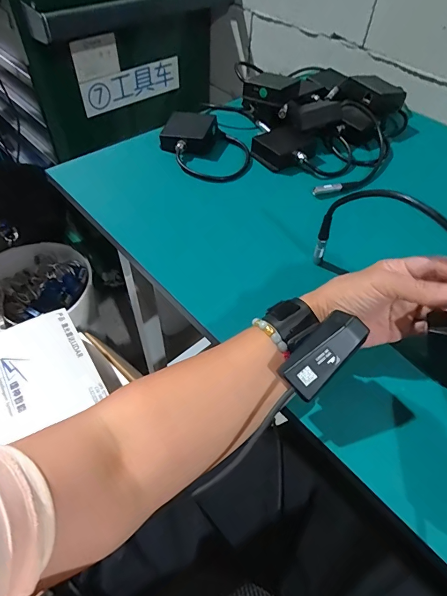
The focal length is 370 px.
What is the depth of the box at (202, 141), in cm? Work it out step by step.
Edges: (171, 115), (236, 180)
Real span ≈ 13.8 cm
Apparent span = √((236 − 171)² + (180 − 115)²) = 92 px
Depth = focal length × real span ÷ apparent span = 370 × 13.8 ÷ 92 = 55.5 cm
